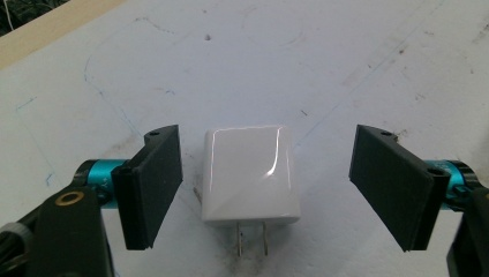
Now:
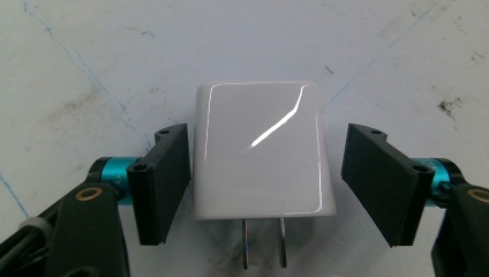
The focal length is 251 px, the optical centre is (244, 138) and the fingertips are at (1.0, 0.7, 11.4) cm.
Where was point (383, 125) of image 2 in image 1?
[346, 152]
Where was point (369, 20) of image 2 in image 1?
[335, 73]
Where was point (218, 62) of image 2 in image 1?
[221, 112]
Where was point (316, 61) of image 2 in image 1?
[294, 107]
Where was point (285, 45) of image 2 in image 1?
[270, 96]
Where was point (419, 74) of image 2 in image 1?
[373, 112]
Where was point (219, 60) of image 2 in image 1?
[221, 110]
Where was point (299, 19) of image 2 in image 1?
[281, 75]
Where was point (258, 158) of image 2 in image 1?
[246, 179]
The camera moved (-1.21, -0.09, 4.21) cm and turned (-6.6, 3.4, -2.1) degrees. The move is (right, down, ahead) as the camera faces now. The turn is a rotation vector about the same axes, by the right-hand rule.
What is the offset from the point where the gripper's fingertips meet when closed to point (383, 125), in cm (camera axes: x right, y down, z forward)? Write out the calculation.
In image 1: (346, 152)
Lens distortion: small
With the camera's turn undone = (346, 152) rotated by (6.6, -3.4, 2.1) degrees = (329, 126)
Parallax in x = 329 - 383 = -54 px
Pixels from centre = 329 - 244 = 85 px
Depth = (focal length * move right - pixels from centre * move ahead) / parallax = (251 * (-1.21) - 85 * 4.21) / (-54) = (-303.71 - 357.85) / (-54) = -661.56 / (-54) = 12.3 cm
Right of the camera = (x - centre x) * depth / focal length = (383 - 244) * 12.3 / 251 = 6.8 cm
Down from the camera = (y - centre y) * depth / focal length = (125 - 138) * 12.3 / 251 = -0.6 cm
From the fingertips = (right, down, depth) - fingertips = (6.8, -0.6, 12.3) - (1.0, 0.7, 11.4) = (5.8, -1.3, 0.9) cm
If I closed now, would that point be between the fingertips? no
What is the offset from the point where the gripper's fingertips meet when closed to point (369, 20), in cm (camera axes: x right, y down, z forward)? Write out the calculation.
In image 1: (335, 73)
Lens distortion: small
With the camera's turn undone = (335, 73) rotated by (6.6, -3.4, 2.1) degrees = (324, 46)
Parallax in x = 324 - 369 = -45 px
Pixels from centre = 324 - 244 = 80 px
Depth = (focal length * move right - pixels from centre * move ahead) / parallax = (251 * (-1.21) - 80 * 4.21) / (-45) = (-303.71 - 336.8) / (-45) = -640.51 / (-45) = 14.2 cm
Right of the camera = (x - centre x) * depth / focal length = (369 - 244) * 14.2 / 251 = 7.1 cm
Down from the camera = (y - centre y) * depth / focal length = (20 - 138) * 14.2 / 251 = -6.7 cm
From the fingertips = (right, down, depth) - fingertips = (7.1, -6.7, 14.2) - (1.0, 0.7, 11.4) = (6.1, -7.4, 2.8) cm
If I closed now, would that point be between the fingertips? no
